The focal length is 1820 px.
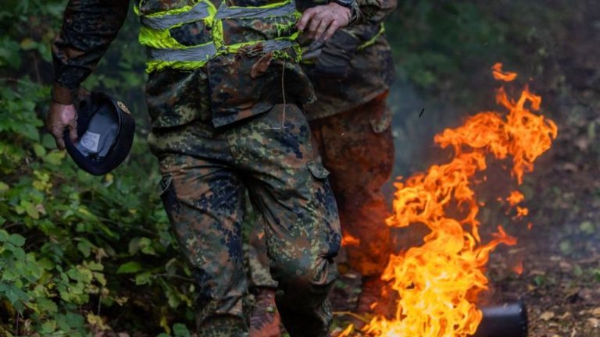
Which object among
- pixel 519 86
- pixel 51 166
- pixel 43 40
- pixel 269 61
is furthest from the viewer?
pixel 519 86

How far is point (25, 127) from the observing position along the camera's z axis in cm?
1155

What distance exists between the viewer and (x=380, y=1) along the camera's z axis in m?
8.63

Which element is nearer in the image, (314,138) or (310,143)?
(310,143)

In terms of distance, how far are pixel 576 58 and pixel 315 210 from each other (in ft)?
56.4

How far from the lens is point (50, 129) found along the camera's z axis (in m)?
8.75

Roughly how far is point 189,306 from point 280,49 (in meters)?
3.34

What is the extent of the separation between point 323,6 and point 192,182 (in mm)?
1011

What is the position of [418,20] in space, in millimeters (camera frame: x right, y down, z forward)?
(1397, -1747, 21424)

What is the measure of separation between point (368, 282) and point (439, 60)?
9.47 meters

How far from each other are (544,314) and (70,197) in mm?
3125

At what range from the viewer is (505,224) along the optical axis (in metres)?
16.6

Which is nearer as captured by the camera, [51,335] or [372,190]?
[51,335]

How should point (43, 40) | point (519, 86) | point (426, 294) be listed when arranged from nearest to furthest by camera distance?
point (426, 294)
point (43, 40)
point (519, 86)

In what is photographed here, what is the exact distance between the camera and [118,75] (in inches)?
635

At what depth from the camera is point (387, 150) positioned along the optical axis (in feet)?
40.1

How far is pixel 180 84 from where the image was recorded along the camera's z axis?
26.9ft

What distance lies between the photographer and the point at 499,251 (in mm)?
15066

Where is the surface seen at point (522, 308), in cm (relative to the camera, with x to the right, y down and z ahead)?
(126, 79, 1026)

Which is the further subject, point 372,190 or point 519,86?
point 519,86

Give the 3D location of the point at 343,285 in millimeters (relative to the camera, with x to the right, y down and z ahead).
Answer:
(326, 879, 13662)

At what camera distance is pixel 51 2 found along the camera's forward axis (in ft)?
47.0

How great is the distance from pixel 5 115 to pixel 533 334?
142 inches
